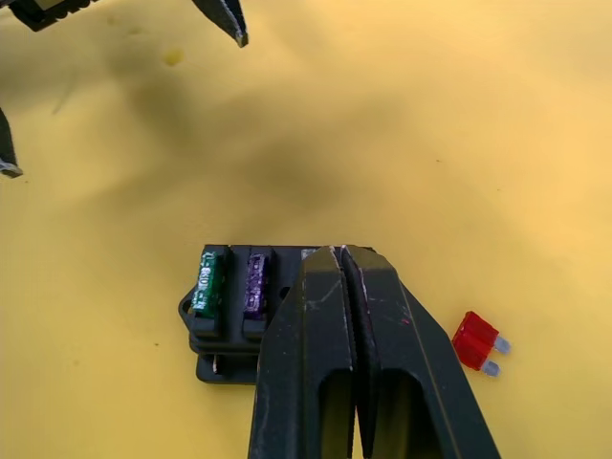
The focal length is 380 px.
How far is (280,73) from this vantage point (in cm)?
20.1

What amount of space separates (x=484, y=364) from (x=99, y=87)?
222 mm

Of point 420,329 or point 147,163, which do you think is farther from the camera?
point 147,163

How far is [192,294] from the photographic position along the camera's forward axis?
14.5 centimetres

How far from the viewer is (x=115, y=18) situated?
0.219m

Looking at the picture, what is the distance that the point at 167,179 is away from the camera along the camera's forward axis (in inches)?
6.76

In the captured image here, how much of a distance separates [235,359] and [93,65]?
0.177 m

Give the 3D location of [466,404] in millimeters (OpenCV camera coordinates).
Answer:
(24, 27, 57)

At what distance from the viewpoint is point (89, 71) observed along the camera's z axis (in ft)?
0.661

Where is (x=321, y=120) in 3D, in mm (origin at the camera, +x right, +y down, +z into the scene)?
(6, -53, 188)

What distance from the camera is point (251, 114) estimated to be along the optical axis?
0.189 metres

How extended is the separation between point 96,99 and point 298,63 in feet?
0.353

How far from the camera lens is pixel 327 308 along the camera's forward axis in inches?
2.65

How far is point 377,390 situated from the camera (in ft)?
0.199

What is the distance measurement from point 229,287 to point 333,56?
0.142m

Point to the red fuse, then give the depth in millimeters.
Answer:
[476,340], 138 millimeters

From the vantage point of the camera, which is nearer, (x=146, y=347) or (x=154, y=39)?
(x=146, y=347)
